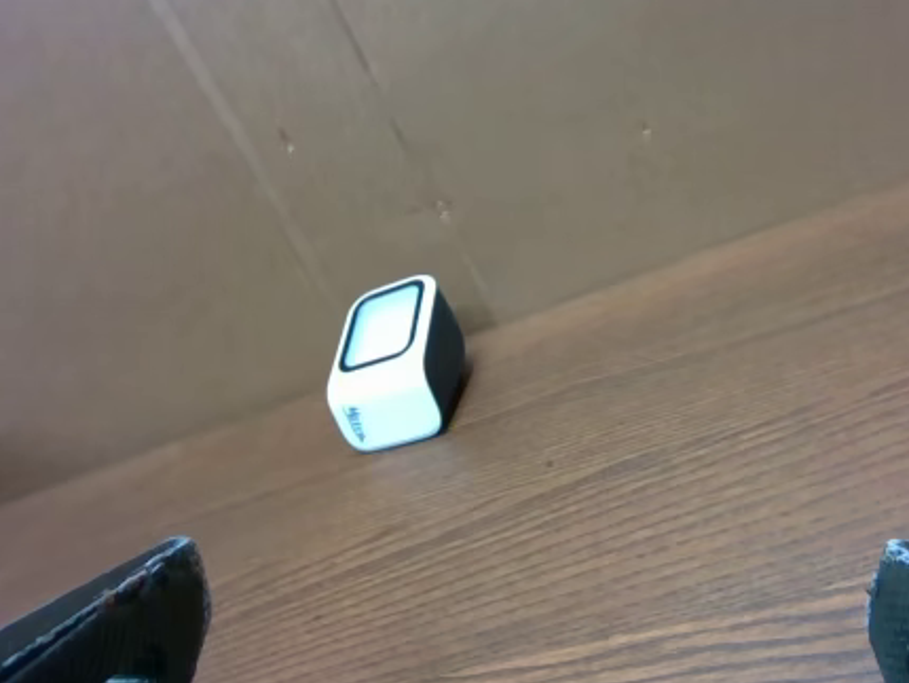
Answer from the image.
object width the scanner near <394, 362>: 11.5 centimetres
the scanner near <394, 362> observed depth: 51.9 centimetres
